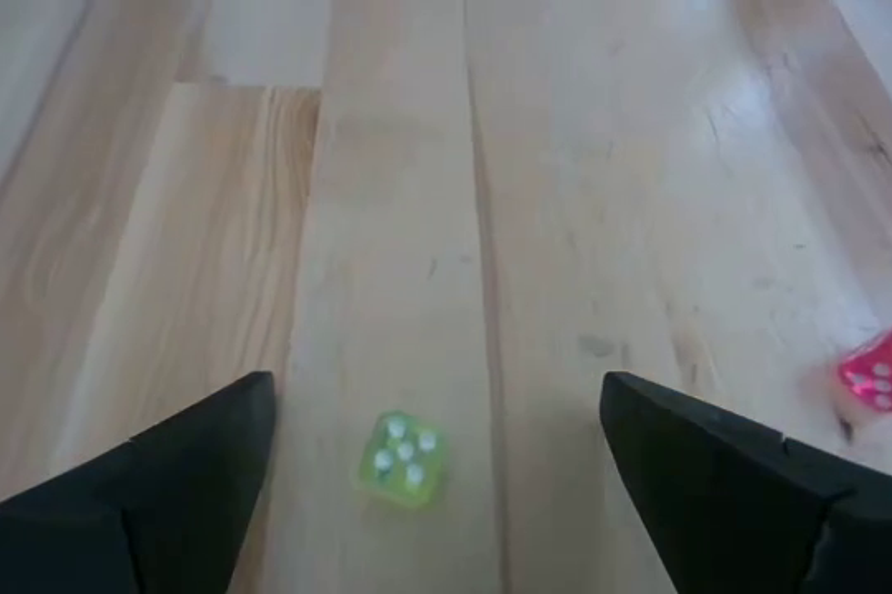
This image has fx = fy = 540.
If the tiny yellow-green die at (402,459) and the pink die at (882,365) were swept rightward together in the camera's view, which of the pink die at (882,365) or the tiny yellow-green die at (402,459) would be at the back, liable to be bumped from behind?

the tiny yellow-green die

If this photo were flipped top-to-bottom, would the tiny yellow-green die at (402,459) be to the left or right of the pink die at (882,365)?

left

